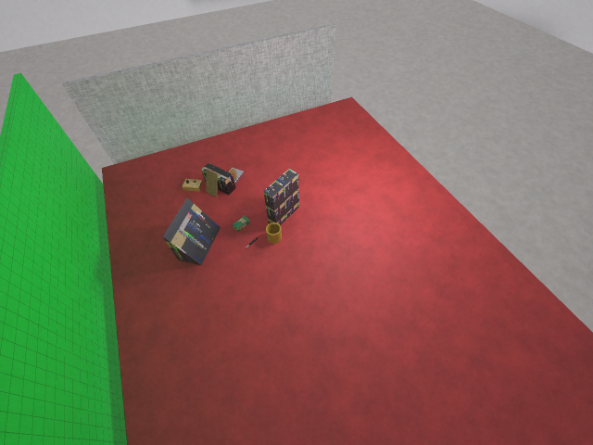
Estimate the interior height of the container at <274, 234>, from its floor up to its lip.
~43 millimeters.
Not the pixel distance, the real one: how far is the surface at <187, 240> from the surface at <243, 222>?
~191 millimeters.
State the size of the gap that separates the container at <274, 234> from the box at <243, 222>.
~85 millimeters.
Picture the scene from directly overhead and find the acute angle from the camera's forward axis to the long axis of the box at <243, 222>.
~46°.
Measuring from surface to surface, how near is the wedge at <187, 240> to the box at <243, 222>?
~43 millimeters.
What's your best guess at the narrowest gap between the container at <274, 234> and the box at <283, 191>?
~13 millimeters.
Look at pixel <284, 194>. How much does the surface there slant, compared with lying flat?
~90°.
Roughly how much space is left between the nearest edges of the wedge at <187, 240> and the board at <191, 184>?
~150 millimeters.
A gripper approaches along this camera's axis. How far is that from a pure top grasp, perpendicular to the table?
~37°.
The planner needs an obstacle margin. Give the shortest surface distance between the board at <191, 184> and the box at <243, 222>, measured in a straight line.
~224 millimeters.
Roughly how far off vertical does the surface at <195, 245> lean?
~32°.
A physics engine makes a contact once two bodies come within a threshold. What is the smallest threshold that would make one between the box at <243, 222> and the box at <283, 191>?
~64 millimeters.
